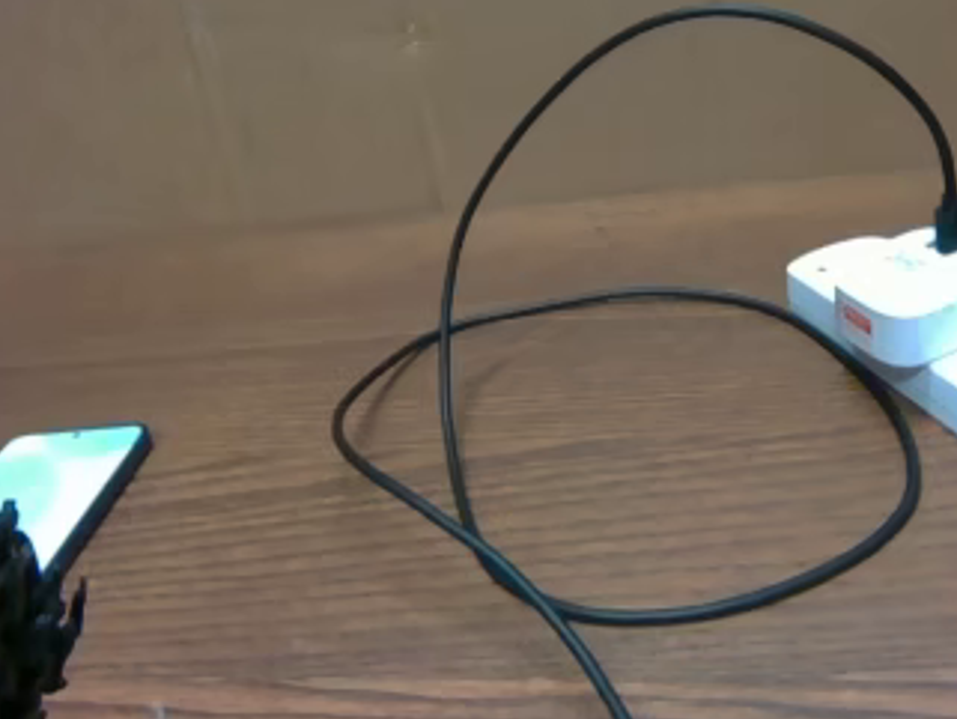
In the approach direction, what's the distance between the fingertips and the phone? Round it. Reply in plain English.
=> Still 28 cm.
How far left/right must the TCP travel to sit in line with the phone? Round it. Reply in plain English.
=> Roughly 22 cm left.
